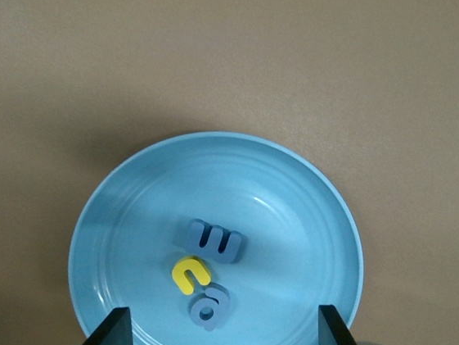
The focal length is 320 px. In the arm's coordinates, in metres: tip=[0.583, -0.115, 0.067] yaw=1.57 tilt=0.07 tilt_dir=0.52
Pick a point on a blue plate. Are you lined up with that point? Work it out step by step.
Blue plate: at (238, 181)
Spot straight below the gripper: (227, 265)
Offset right in the image ≈ 0.009 m
Offset up in the image ≈ 0.058 m
Image right, in the arm's axes = (cos(yaw), sin(yaw)) = (cos(1.57), sin(1.57)) = (0.001, 1.000)
Image up, in the arm's axes = (-sin(yaw), cos(yaw)) = (-1.000, 0.001)
Move = offset right × image right + offset up × image up = 0.009 × (0.001, 1.000) + 0.058 × (-1.000, 0.001) = (-0.058, 0.009) m
Goal = tip + move = (0.583, -0.115) + (-0.058, 0.009) = (0.525, -0.106) m
Distance to move = √((-0.058)² + 0.009²) = 0.059 m
Lined up (within 0.02 m)? 0.059 ≥ 0.02, so no
